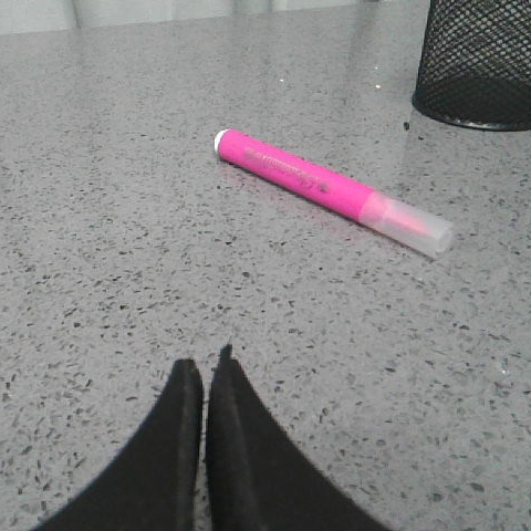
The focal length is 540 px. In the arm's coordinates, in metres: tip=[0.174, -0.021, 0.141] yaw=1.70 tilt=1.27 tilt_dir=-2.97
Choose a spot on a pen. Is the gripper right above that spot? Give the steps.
Pen: pixel (423, 231)
Where the gripper would land: (221, 498)
Error right in the picture ≈ 0.083 m
Error up in the picture ≈ 0.103 m
Picture right, in the arm's axes = (cos(yaw), sin(yaw)) = (cos(1.70), sin(1.70)) = (-0.129, 0.992)
Picture up, in the arm's axes = (-sin(yaw), cos(yaw)) = (-0.992, -0.129)
Move = error right · picture right + error up · picture up = 0.083 · (-0.129, 0.992) + 0.103 · (-0.992, -0.129) = (-0.113, 0.069) m
New position = tip + move = (0.174, -0.021) + (-0.113, 0.069) = (0.061, 0.048) m
Distance to move = √((-0.113)² + 0.069²) = 0.132 m
Lined up (within 0.02 m)? 0.132 ≥ 0.02, so no
